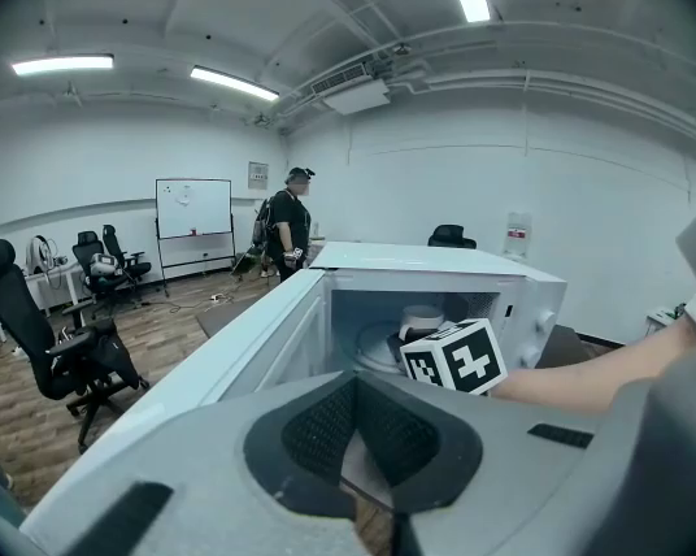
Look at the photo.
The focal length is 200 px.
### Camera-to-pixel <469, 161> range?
6.4 feet

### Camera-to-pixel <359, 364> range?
1.2 feet

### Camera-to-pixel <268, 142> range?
11.3 feet

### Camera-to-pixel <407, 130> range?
7.6 feet

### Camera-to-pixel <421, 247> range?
1.6 feet

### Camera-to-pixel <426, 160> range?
7.5 feet

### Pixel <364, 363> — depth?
1.3 feet

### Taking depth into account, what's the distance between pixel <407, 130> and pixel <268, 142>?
9.3 feet

